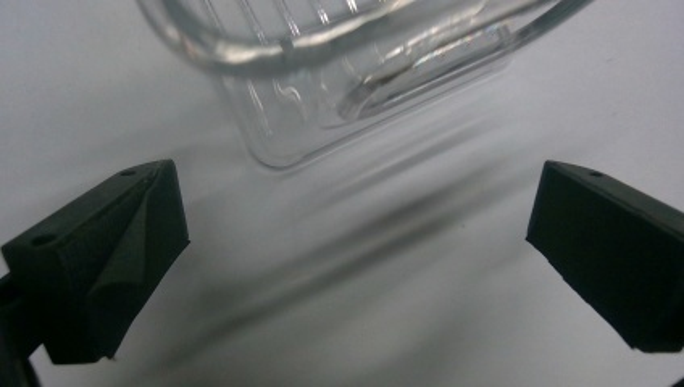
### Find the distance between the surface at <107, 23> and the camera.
Its depth is about 10.2cm.

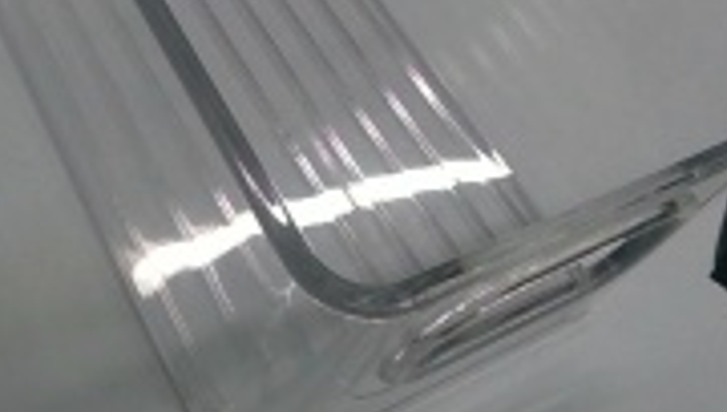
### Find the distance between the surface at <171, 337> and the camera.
Its depth is about 16.6cm.

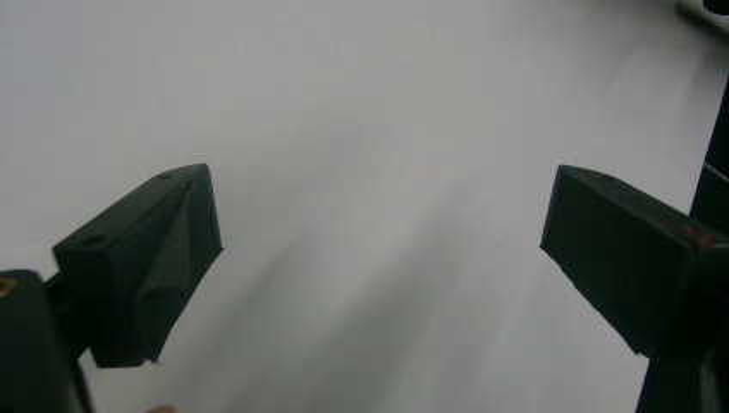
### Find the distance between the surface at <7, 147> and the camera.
Its depth is about 11.8cm.

